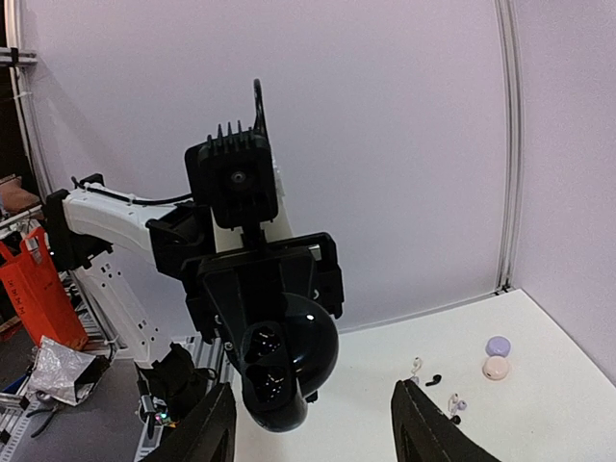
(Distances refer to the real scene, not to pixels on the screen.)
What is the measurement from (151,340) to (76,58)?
21.96 inches

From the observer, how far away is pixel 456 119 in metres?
0.595

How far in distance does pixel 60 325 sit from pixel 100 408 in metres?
0.264

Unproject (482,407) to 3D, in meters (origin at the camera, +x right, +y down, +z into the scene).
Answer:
(0.289, 0.296, 0.440)

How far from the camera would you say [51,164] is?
550 mm

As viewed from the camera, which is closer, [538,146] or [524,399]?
[524,399]

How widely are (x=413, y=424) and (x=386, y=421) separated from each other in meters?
0.481

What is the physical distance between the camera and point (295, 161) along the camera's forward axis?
0.605 metres

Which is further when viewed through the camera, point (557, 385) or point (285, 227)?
point (557, 385)

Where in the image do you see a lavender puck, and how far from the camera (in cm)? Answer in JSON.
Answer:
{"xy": [498, 343], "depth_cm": 54.3}

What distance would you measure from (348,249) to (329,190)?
0.452 ft

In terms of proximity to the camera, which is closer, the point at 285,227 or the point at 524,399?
the point at 285,227

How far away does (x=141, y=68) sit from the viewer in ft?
1.658

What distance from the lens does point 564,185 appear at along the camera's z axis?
49.5cm

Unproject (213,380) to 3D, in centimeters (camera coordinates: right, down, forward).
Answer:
(-19.6, 30.8, 60.4)

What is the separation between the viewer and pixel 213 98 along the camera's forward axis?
0.545m

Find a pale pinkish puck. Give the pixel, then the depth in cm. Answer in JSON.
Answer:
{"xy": [496, 366], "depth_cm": 49.8}

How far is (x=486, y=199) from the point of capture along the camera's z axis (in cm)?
67.1

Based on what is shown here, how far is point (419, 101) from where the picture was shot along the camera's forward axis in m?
0.577

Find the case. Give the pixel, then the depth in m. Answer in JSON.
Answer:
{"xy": [286, 361], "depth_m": 0.113}
